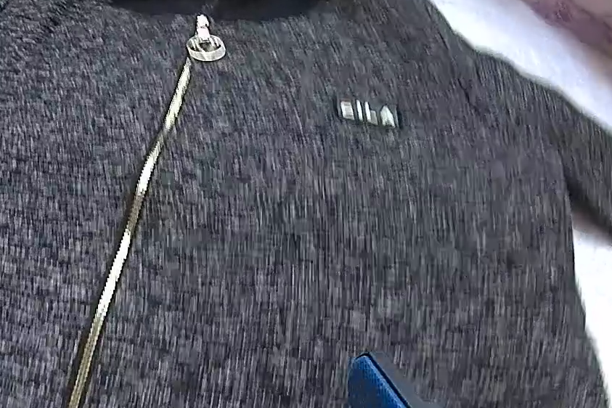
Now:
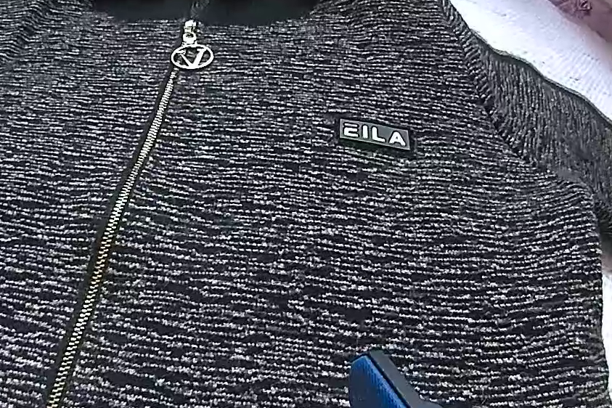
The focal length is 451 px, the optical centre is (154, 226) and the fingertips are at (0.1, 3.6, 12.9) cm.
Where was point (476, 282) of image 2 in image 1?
[463, 251]
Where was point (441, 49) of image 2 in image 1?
[426, 43]
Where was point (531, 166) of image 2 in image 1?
[506, 142]
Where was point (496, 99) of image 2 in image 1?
[475, 87]
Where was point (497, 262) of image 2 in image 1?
[480, 231]
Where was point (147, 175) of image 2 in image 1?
[172, 141]
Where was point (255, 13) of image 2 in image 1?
[261, 11]
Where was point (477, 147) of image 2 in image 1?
[457, 125]
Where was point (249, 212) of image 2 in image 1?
[262, 173]
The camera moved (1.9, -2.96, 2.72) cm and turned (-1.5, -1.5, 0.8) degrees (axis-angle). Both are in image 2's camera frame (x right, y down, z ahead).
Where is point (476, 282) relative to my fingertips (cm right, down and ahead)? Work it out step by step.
Match in image 1: (463, 251)
Lens distortion: too large to triangulate
Depth by eye ≈ 15.7 cm
Right of the camera ≈ 13.9 cm
Down from the camera ≈ 2.4 cm
Offset = (right, down, depth) − fingertips = (13.9, 2.4, 15.7) − (0.1, 3.6, 12.9) = (13.8, -1.2, 2.8) cm
Would closing now pinch that exact spot? no
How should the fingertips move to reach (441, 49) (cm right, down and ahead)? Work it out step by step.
Match in image 1: (426, 43)
Lens distortion: too large to triangulate
Depth by eye ≈ 23.2 cm
Right of the camera ≈ 18.7 cm
Down from the camera ≈ -11.5 cm
Offset = (right, down, depth) − fingertips = (18.7, -11.5, 23.2) − (0.1, 3.6, 12.9) = (18.6, -15.1, 10.3) cm
Would closing now pinch that exact spot? no
